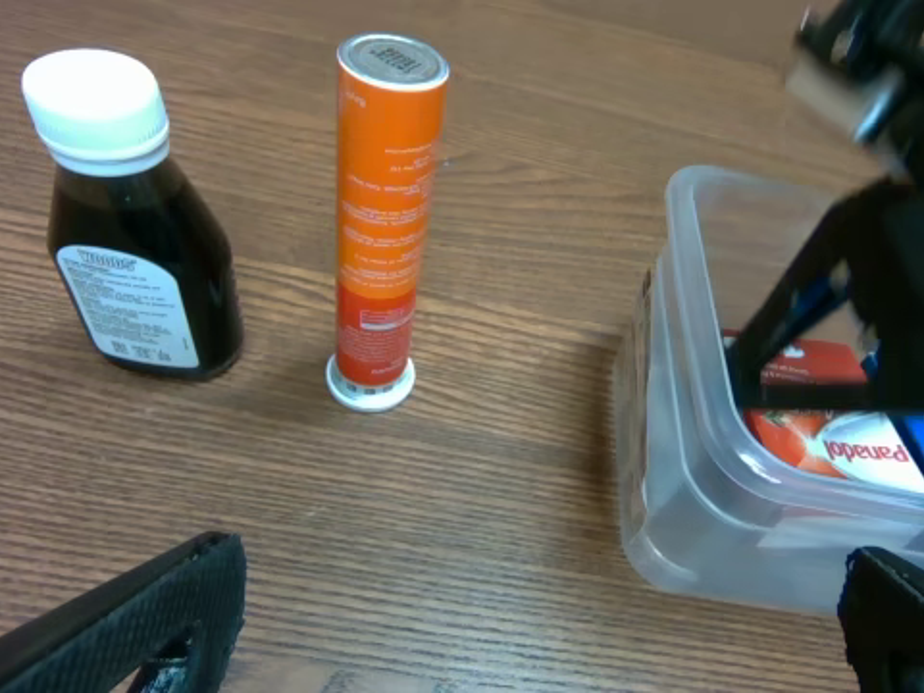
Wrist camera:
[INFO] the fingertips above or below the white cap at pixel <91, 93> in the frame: below
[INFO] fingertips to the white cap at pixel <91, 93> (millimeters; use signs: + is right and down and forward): [-113, -61, 98]
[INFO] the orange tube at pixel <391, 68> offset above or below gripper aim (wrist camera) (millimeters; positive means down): -67
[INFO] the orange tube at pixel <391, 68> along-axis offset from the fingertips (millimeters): 95
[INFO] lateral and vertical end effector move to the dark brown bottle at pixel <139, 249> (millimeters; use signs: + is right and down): [-118, -18]
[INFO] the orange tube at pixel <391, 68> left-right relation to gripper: left
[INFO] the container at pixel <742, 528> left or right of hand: right
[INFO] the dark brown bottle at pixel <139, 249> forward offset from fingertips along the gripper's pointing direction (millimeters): 106
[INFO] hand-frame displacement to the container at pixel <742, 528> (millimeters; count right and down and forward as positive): [52, 38, 51]
